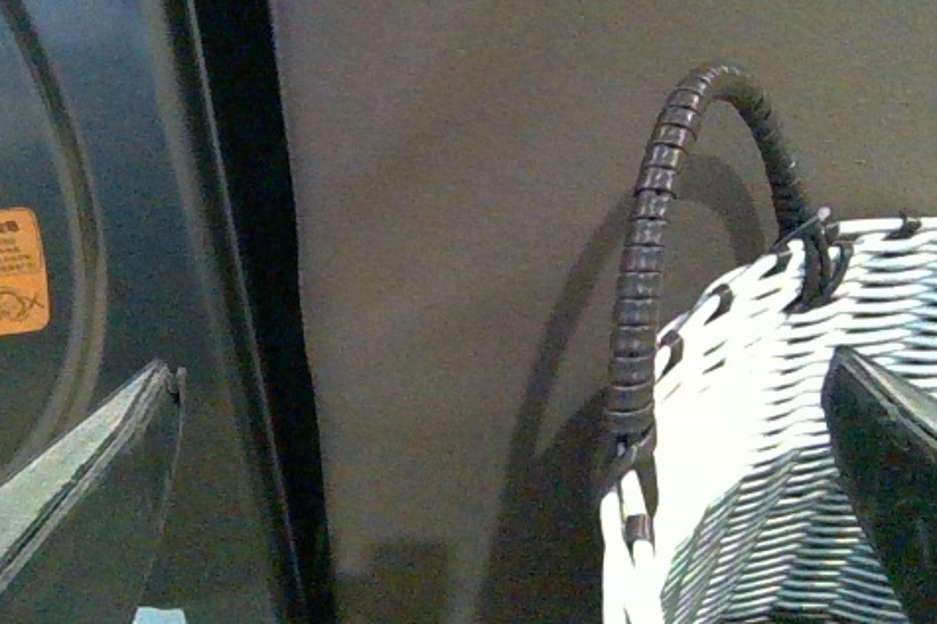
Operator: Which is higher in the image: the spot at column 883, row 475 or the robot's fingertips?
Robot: the robot's fingertips
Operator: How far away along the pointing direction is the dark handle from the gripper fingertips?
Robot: 5.2 inches
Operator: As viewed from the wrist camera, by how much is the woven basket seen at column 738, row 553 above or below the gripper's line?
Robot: 10.7 inches down
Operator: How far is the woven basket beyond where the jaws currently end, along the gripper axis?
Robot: 6.5 inches
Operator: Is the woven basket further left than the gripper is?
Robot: nope
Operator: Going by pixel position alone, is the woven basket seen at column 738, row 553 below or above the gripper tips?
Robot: below
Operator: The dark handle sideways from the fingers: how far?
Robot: 3.0 inches right
